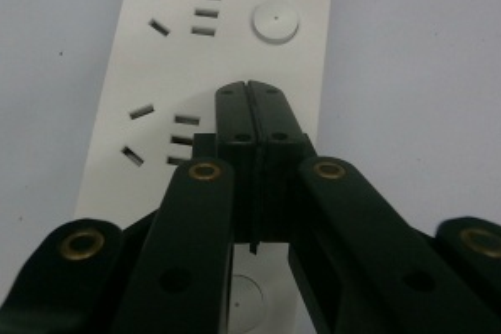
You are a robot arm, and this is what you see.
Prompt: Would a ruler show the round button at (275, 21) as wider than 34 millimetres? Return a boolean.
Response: False

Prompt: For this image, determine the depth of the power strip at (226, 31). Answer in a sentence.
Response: The power strip at (226, 31) sits 11.5 centimetres from the camera.

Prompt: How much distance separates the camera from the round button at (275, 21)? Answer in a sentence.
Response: The z-distance from the camera to the round button at (275, 21) is 11.4 centimetres.

